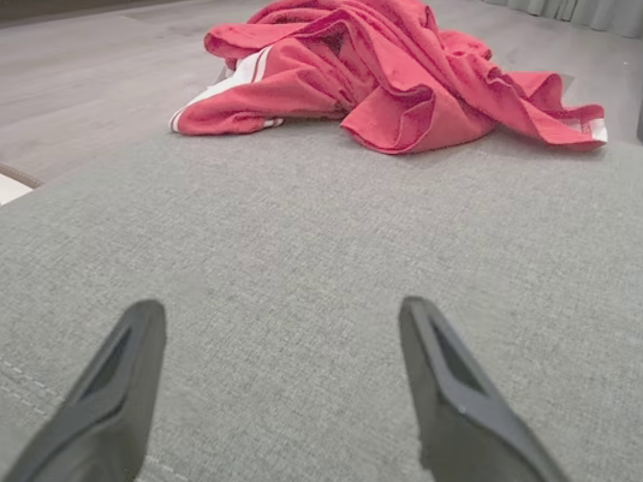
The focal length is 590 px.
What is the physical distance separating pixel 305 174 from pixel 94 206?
0.397 ft

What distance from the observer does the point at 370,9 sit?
454 millimetres

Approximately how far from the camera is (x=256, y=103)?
39.6cm

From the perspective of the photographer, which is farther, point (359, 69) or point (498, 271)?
point (359, 69)

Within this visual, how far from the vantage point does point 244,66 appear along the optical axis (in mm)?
446

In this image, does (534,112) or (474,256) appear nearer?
(474,256)

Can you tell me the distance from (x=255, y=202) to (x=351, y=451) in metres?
0.15

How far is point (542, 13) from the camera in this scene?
11.867ft

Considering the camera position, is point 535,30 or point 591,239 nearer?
point 591,239

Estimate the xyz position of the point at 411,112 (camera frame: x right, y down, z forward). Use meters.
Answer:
(0.058, -0.083, 0.388)

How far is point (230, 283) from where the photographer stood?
0.26 metres

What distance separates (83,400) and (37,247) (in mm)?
222

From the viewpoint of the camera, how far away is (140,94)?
4.825 feet

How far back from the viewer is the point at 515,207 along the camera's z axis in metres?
0.34

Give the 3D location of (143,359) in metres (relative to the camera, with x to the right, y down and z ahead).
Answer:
(-0.028, 0.018, 0.089)

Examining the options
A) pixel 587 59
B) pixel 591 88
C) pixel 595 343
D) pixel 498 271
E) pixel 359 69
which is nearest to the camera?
pixel 595 343

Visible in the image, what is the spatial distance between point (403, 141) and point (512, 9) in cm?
370.0

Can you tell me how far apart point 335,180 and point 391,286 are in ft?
0.32

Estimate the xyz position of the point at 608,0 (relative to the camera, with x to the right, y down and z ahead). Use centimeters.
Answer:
(161.6, -135.6, 344.9)

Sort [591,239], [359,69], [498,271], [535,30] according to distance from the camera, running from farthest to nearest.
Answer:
[535,30], [359,69], [591,239], [498,271]

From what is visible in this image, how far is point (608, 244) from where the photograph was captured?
0.32 m

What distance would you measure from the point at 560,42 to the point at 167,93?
2.22 metres

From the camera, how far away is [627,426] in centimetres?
21.7
